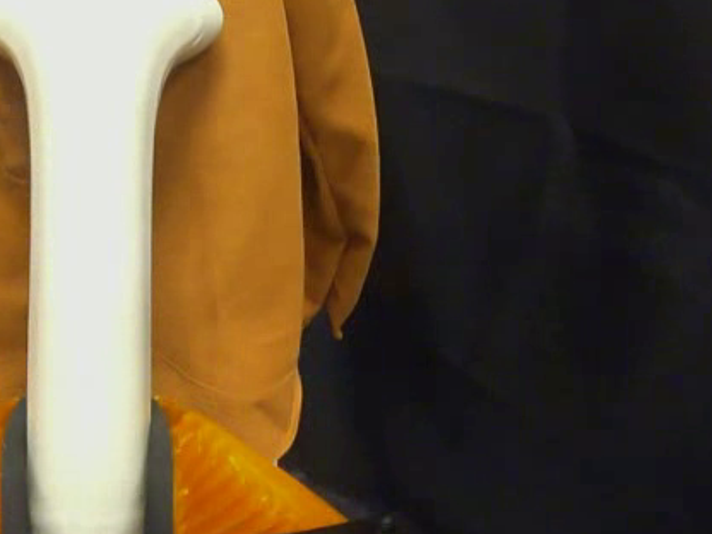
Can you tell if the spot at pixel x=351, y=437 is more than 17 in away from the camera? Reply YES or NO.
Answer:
YES
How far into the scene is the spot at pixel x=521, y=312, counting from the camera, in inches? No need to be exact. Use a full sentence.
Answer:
The spot at pixel x=521, y=312 sits 25 in from the camera.
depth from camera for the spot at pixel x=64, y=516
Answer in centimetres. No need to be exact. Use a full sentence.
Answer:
The distance from the camera to the spot at pixel x=64, y=516 is 10 cm.
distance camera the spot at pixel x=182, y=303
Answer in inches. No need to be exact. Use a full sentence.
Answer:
The estimated depth of the spot at pixel x=182, y=303 from the camera is 11 in.
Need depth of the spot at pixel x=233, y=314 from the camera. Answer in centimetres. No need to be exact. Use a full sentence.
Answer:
The distance from the camera to the spot at pixel x=233, y=314 is 29 cm.
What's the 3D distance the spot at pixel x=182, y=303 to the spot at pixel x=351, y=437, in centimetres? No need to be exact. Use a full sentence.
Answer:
The segment joining the spot at pixel x=182, y=303 and the spot at pixel x=351, y=437 has a length of 73 cm.
